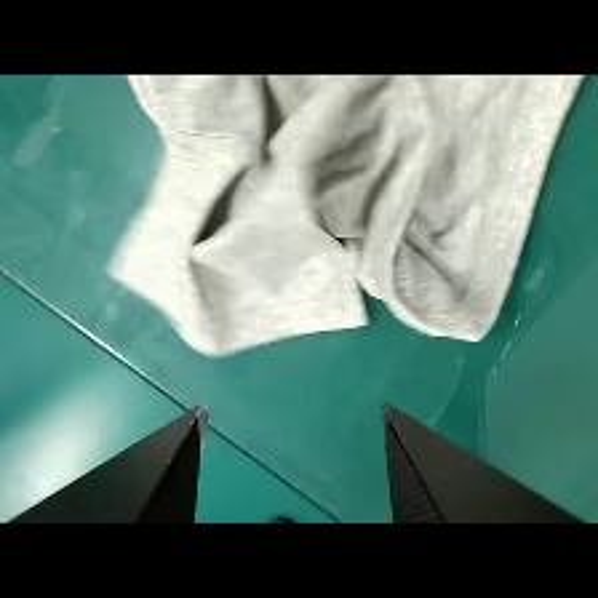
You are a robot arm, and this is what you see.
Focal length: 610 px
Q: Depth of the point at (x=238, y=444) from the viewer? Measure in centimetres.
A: 39.3 centimetres
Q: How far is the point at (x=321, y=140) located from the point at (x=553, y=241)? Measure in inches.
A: 5.0 inches
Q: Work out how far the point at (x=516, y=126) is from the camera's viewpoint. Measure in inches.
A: 11.3 inches
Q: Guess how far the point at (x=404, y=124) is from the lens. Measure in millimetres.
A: 303 millimetres
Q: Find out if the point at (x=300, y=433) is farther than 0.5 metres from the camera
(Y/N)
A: N
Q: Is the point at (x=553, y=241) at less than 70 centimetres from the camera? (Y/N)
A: Y
